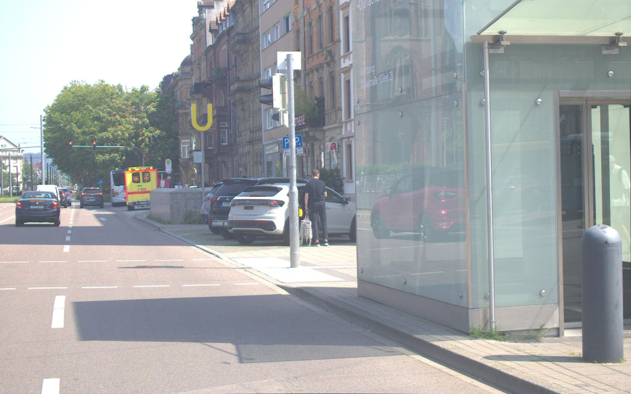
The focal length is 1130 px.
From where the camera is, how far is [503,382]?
802cm

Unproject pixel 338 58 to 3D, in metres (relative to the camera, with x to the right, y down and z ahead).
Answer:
(1.43, -7.65, 64.45)

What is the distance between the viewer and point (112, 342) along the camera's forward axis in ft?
34.4

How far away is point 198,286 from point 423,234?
17.4ft

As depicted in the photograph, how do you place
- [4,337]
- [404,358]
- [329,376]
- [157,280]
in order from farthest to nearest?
[157,280]
[4,337]
[404,358]
[329,376]

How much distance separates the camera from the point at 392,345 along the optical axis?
10187mm

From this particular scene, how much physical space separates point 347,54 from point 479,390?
184 ft

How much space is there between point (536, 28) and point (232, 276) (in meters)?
9.15

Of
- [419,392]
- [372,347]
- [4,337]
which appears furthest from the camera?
[4,337]

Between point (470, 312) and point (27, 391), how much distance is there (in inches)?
151

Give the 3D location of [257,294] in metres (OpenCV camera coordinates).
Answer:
(-0.74, 1.32, 14.74)

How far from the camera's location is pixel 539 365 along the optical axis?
8.40 meters

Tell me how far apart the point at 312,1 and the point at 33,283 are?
188 ft

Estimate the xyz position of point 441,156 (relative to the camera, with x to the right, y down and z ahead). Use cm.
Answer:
(119, -34, 1047)

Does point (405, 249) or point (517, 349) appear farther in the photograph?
point (405, 249)

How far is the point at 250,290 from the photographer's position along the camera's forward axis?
15.1 m

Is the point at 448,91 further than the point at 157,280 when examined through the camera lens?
No

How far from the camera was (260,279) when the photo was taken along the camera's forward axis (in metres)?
16.8

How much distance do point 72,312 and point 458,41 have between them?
18.6 feet

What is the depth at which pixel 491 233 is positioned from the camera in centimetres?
973

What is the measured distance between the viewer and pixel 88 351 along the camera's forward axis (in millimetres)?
9972

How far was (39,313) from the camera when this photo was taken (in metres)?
12.6

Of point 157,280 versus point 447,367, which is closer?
point 447,367
